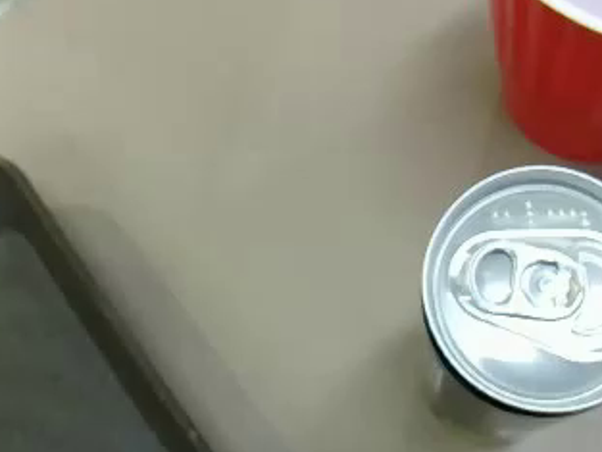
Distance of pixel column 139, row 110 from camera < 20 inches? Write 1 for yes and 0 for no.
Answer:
1
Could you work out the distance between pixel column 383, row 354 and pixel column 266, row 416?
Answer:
~1.8 inches
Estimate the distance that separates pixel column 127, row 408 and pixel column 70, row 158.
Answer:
~4.1 inches
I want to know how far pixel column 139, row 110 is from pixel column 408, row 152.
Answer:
~4.3 inches
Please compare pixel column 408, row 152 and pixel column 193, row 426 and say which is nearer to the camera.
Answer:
pixel column 193, row 426
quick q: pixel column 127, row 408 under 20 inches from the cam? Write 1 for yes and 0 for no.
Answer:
1
